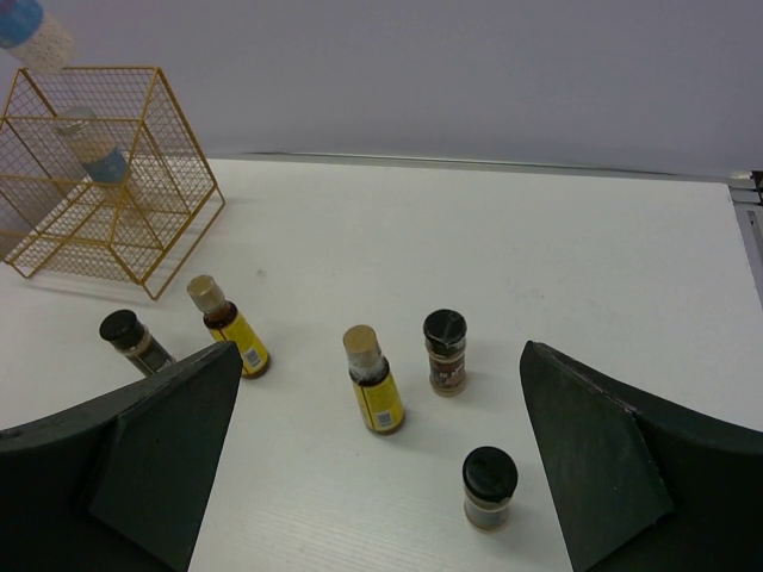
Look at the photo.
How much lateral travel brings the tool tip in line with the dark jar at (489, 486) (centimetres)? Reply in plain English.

The lateral shift required before the jaws line up with the dark jar at (489, 486) is 8.2 centimetres to the right.

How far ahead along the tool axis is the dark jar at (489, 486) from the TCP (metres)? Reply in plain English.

The remaining forward travel before the fingers are even with the dark jar at (489, 486) is 0.031 metres.

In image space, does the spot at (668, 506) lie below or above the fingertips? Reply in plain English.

The spot at (668, 506) appears below the fingertips in the image.

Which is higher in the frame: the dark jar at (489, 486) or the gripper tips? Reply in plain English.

The gripper tips are higher in the frame.

